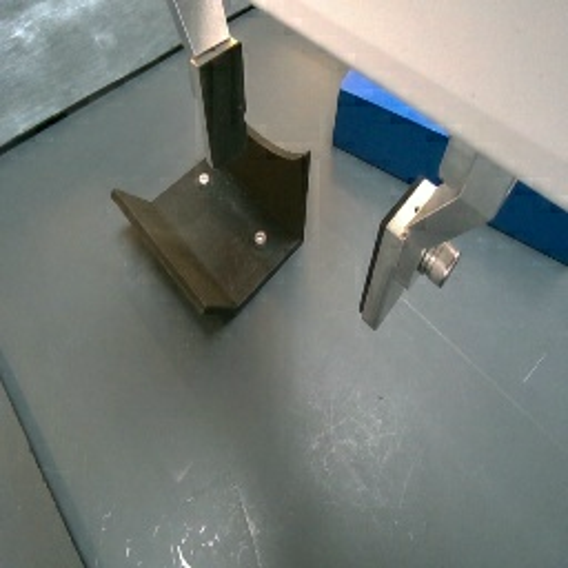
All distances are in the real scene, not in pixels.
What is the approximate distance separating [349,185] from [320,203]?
34mm

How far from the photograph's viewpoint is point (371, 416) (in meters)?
0.239

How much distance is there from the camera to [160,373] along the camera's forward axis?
25.0 centimetres

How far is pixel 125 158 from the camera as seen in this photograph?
1.142 ft

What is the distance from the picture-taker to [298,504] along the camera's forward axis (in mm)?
215

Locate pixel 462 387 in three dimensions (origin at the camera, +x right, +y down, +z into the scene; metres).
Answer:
(0.133, 0.056, 0.248)

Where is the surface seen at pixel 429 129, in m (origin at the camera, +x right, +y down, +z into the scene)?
(0.131, -0.099, 0.296)

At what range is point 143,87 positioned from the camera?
15.79 inches

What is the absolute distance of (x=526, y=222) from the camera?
29.3 centimetres

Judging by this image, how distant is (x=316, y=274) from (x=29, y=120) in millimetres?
324

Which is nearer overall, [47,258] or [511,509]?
[511,509]

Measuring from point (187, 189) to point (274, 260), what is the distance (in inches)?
3.95

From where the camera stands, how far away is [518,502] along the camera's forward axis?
0.707ft

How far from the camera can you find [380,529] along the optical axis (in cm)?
20.9

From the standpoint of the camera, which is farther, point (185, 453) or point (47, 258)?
point (47, 258)

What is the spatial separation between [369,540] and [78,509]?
179 millimetres

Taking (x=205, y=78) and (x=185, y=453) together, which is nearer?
(x=205, y=78)

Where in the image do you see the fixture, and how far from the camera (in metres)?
(218,234), 0.298 metres
